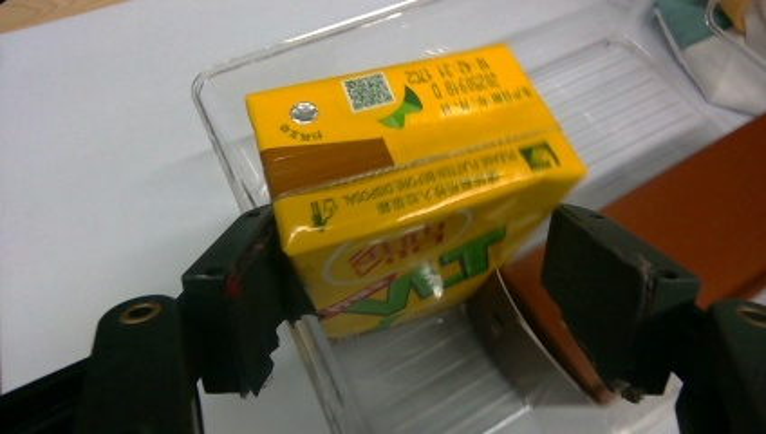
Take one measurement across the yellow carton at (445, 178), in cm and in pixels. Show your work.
Actual size ~ 6.1 cm
Edge pixels: (276, 221), (570, 147)
Size in pixels = sqrt((570 - 276)**2 + (221 - 147)**2) = 303 px
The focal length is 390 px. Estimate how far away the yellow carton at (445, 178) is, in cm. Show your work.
Distance = focal length * actual size / size in pixels = 390 * 6.1 / 303 = 7.9 cm
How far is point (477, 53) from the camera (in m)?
0.09
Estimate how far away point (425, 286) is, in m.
0.12
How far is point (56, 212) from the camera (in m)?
0.20
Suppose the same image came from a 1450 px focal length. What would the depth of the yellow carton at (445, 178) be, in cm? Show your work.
Distance = focal length * actual size / size in pixels = 1450 * 6.1 / 303 = 29.2 cm
